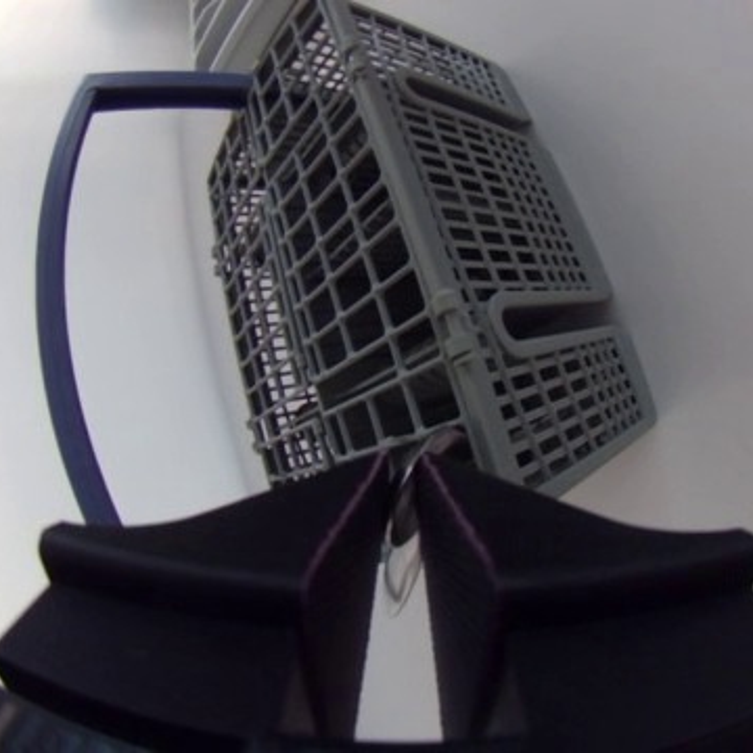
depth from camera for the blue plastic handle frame 6.1 inches.
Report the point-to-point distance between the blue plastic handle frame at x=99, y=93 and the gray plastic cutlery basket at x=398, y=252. 6.0 inches.
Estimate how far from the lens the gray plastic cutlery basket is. 5.7 inches.
